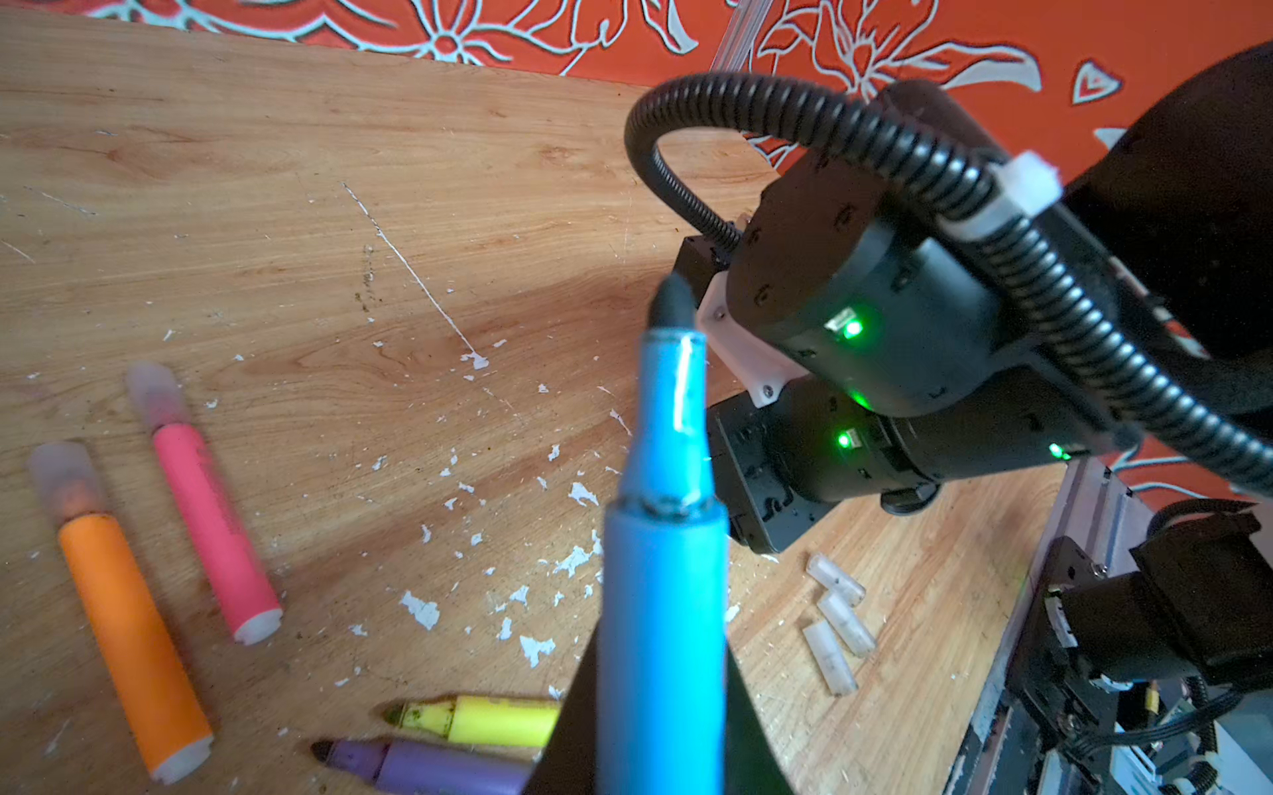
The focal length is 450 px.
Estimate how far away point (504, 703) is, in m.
0.190
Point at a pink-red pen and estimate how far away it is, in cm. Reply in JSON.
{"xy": [232, 564], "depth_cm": 18.2}
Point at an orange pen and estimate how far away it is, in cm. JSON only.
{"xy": [166, 716], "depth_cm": 15.4}
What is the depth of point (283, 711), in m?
0.173
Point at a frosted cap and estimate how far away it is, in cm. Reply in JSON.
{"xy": [152, 382], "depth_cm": 20.6}
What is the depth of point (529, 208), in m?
0.399
